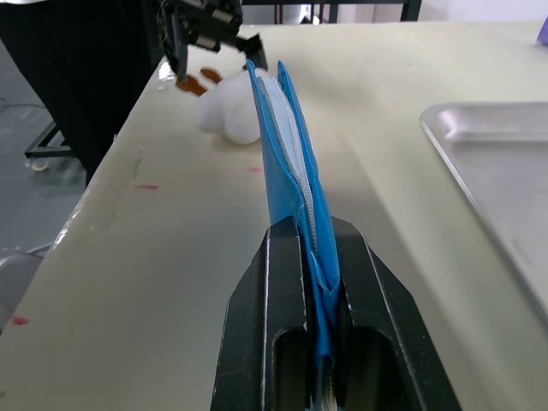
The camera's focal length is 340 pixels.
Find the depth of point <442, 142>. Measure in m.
0.263 meters
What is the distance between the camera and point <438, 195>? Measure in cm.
23.5 centimeters
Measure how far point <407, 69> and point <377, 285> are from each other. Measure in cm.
44.7 centimeters
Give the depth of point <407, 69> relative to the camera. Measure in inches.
17.2 inches
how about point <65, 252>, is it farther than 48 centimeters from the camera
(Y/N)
N
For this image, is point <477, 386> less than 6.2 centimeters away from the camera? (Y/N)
N
